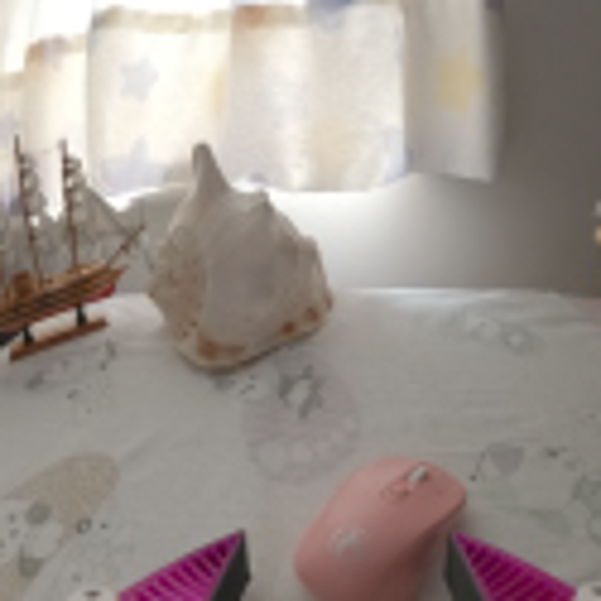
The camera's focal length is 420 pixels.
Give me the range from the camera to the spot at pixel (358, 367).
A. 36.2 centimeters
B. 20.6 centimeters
A. 36.2 centimeters
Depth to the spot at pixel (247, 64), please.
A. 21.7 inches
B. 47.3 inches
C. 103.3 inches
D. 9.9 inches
A. 21.7 inches
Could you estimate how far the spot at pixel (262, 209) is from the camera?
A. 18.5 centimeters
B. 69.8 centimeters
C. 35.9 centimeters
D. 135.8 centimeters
C. 35.9 centimeters
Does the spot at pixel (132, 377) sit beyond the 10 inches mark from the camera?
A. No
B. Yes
B. Yes
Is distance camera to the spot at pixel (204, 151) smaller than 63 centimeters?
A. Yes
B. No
A. Yes
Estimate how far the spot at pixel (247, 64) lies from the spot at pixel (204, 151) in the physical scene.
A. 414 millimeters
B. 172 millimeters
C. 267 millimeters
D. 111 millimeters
C. 267 millimeters
